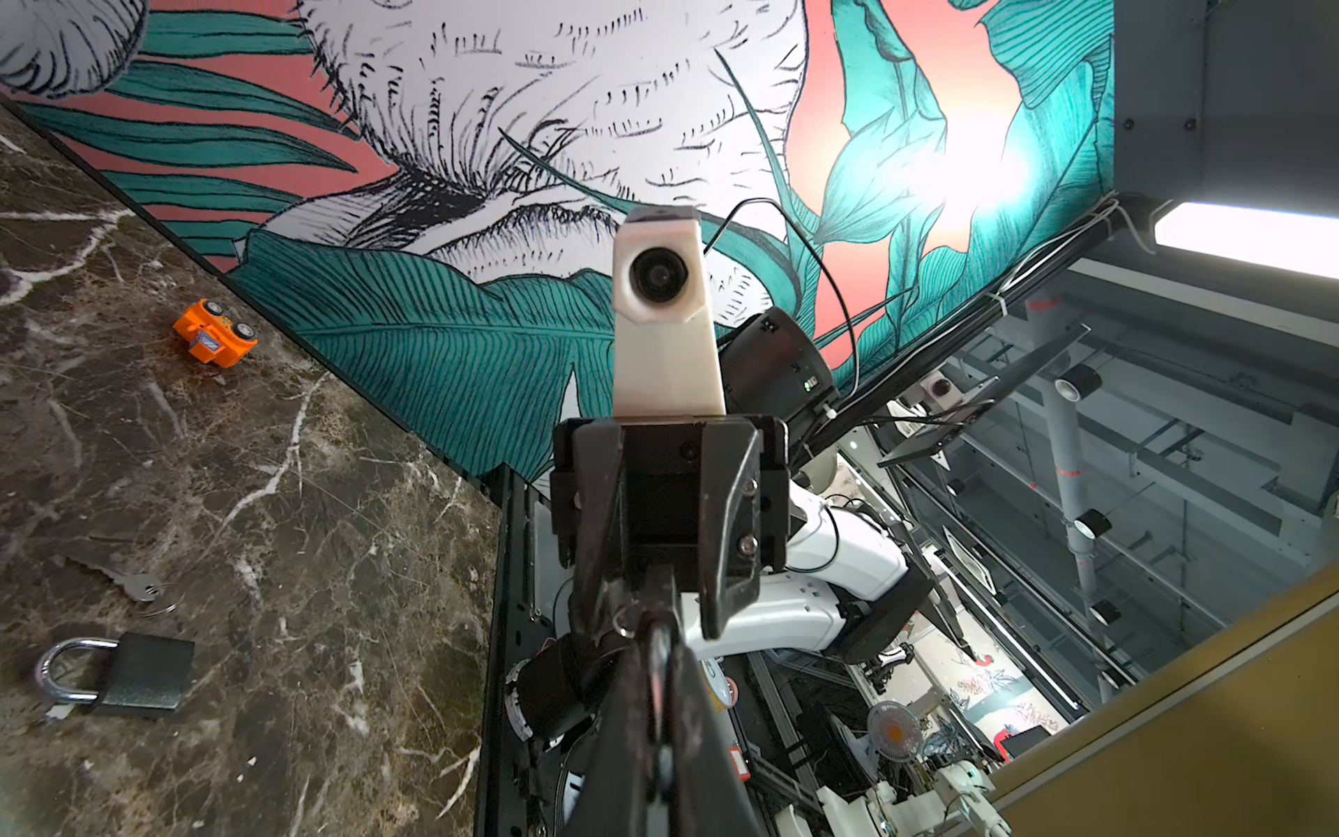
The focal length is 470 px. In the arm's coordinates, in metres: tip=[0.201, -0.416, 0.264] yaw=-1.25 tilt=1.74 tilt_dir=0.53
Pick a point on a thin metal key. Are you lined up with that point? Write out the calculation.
Thin metal key: pixel (660, 696)
Spot straight below the gripper: below the image
Offset right in the image: about -0.004 m
Offset up in the image: about -0.013 m (measured in the arm's xy plane; from this camera angle, the point appears above the landing spot)
Image right, in the arm's axes = (cos(yaw), sin(yaw)) = (cos(-1.25), sin(-1.25)) = (0.315, -0.949)
Image up, in the arm's axes = (-sin(yaw), cos(yaw)) = (0.949, 0.315)
Move = offset right * image right + offset up * image up = -0.004 * (0.315, -0.949) + (-0.013) * (0.949, 0.315) = (-0.014, 0.000) m
New position = tip + move = (0.201, -0.416) + (-0.014, 0.000) = (0.187, -0.416) m
Length of the move = sqrt((-0.014)^2 + 0.000^2) = 0.014 m
Lined up (within 0.02 m)? 0.014 < 0.02, so yes
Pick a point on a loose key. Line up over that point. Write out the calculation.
Loose key: pixel (134, 583)
Spot straight below the gripper: below the image
Offset right in the image: about -0.120 m
Offset up in the image: about 0.140 m
Image right, in the arm's axes = (cos(yaw), sin(yaw)) = (cos(-1.25), sin(-1.25)) = (0.315, -0.949)
Image up, in the arm's axes = (-sin(yaw), cos(yaw)) = (0.949, 0.315)
Move = offset right * image right + offset up * image up = -0.120 * (0.315, -0.949) + 0.140 * (0.949, 0.315) = (0.095, 0.158) m
New position = tip + move = (0.201, -0.416) + (0.095, 0.158) = (0.296, -0.258) m
Length of the move = sqrt(0.095^2 + 0.158^2) = 0.184 m
Lined up before moving (within 0.02 m)? 0.184 >= 0.02, so no
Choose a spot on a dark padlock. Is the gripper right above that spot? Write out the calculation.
Dark padlock: pixel (130, 675)
Spot straight below the gripper: below the image
Offset right in the image: about -0.084 m
Offset up in the image: about 0.107 m
Image right, in the arm's axes = (cos(yaw), sin(yaw)) = (cos(-1.25), sin(-1.25)) = (0.315, -0.949)
Image up, in the arm's axes = (-sin(yaw), cos(yaw)) = (0.949, 0.315)
Move = offset right * image right + offset up * image up = -0.084 * (0.315, -0.949) + 0.107 * (0.949, 0.315) = (0.075, 0.113) m
New position = tip + move = (0.201, -0.416) + (0.075, 0.113) = (0.276, -0.303) m
Length of the move = sqrt(0.075^2 + 0.113^2) = 0.136 m
Lined up (within 0.02 m)? 0.136 >= 0.02, so no
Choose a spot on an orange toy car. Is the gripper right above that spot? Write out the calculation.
Orange toy car: pixel (215, 343)
Spot straight below the gripper: below the image
Offset right in the image: about -0.236 m
Offset up in the image: about 0.268 m
Image right, in the arm's axes = (cos(yaw), sin(yaw)) = (cos(-1.25), sin(-1.25)) = (0.315, -0.949)
Image up, in the arm's axes = (-sin(yaw), cos(yaw)) = (0.949, 0.315)
Move = offset right * image right + offset up * image up = -0.236 * (0.315, -0.949) + 0.268 * (0.949, 0.315) = (0.180, 0.308) m
New position = tip + move = (0.201, -0.416) + (0.180, 0.308) = (0.381, -0.108) m
Length of the move = sqrt(0.180^2 + 0.308^2) = 0.357 m
Lined up (within 0.02 m)? 0.357 >= 0.02, so no
